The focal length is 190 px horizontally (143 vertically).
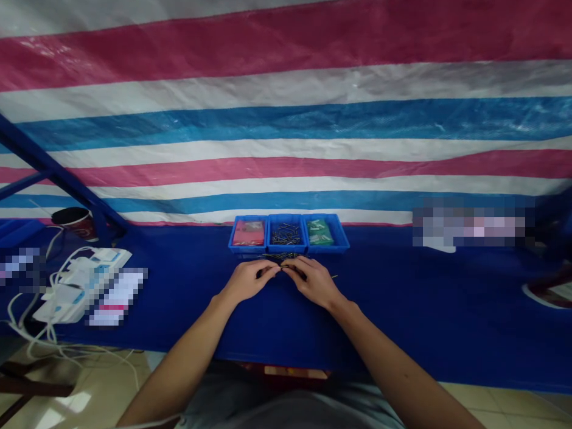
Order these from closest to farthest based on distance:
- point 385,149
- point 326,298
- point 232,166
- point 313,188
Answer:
point 326,298 → point 385,149 → point 232,166 → point 313,188

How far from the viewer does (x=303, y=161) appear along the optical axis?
17.90 inches

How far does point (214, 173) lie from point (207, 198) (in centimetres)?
10.5

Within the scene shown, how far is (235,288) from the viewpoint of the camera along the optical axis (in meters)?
0.369

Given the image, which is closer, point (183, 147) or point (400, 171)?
point (183, 147)

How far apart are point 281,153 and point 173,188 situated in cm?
30.3

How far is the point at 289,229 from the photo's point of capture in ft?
1.840

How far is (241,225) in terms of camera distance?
1.724 ft

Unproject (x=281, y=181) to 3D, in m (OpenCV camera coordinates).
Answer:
(-0.015, -0.116, 0.510)

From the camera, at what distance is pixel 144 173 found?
1.368 feet

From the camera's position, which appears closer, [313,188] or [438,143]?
[438,143]

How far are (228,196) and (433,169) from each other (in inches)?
19.40

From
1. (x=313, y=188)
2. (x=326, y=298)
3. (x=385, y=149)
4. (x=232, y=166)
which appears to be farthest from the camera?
(x=313, y=188)

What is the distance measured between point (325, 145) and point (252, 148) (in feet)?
0.509

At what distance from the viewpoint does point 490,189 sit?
0.527 metres

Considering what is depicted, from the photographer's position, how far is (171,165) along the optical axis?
16.64 inches

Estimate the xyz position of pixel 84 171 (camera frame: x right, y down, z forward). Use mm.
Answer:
(-496, -141, 394)

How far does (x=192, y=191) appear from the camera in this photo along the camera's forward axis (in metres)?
0.483

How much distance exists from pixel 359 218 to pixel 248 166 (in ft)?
1.235

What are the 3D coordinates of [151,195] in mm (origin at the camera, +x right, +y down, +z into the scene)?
(-368, -70, 468)

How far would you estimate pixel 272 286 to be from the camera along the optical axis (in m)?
0.405

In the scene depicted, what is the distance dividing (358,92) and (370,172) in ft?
0.680

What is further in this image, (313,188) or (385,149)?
(313,188)
